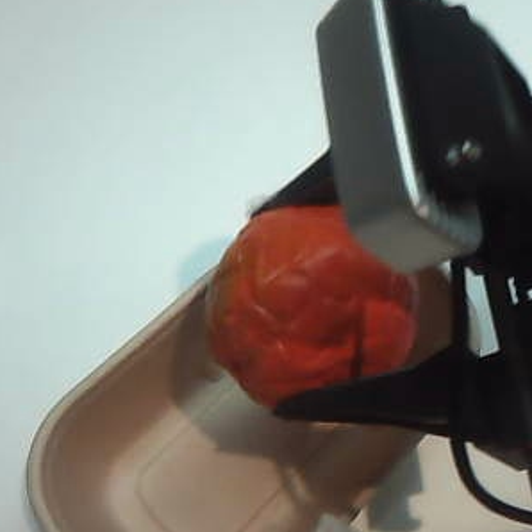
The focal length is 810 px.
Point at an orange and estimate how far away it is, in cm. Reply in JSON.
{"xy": [309, 311], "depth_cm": 25.9}
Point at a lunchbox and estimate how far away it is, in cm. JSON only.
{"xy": [86, 531], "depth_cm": 31.9}
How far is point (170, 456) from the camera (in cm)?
35.5
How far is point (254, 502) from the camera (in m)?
0.35
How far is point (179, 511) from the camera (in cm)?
34.8
